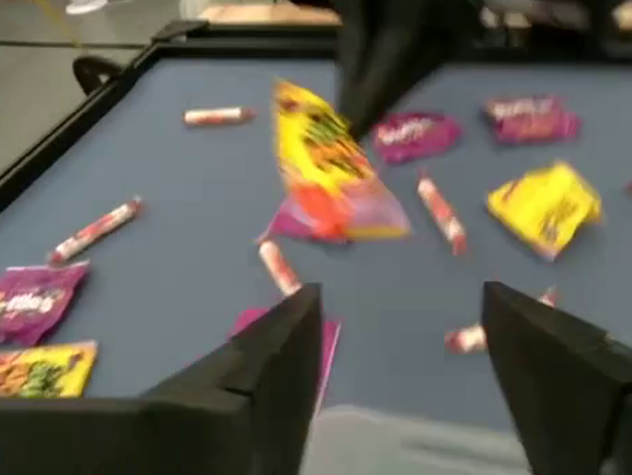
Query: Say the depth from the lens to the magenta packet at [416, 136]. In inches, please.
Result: Approx. 16.7 inches.
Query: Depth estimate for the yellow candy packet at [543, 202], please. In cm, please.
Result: Approx. 33.1 centimeters.
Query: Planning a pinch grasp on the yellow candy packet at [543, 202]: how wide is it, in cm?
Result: Approx. 6.4 centimeters.
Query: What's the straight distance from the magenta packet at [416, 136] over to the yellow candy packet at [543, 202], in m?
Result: Approx. 0.143 meters.
